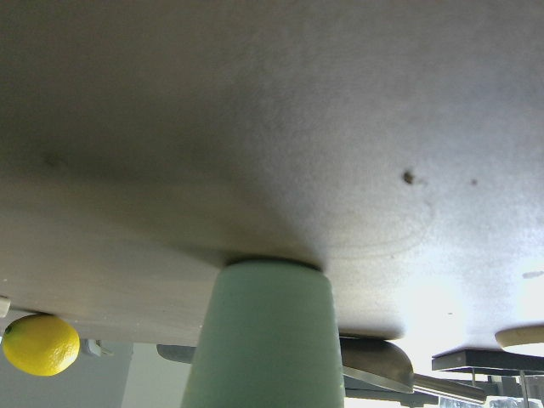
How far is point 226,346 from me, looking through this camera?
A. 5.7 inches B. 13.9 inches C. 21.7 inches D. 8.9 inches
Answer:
A.
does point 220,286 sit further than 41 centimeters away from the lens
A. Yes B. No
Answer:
B.
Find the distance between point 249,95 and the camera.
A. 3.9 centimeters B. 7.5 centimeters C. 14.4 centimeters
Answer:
B.
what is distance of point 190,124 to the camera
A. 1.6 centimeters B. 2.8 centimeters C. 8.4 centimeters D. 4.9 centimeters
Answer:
C.
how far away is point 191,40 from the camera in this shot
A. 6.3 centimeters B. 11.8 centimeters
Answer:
A.
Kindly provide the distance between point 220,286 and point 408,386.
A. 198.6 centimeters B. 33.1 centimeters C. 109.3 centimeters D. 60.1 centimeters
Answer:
B.
